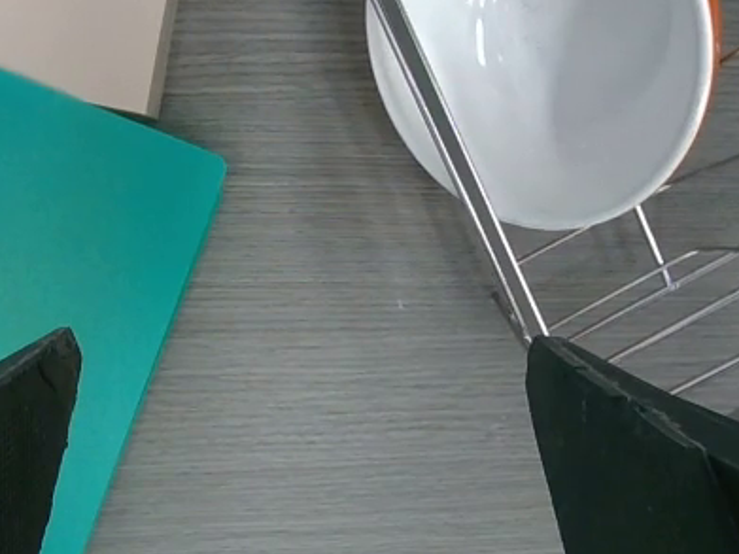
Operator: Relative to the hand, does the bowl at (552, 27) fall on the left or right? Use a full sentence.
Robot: To bring the tool in line with the bowl, nudge it right.
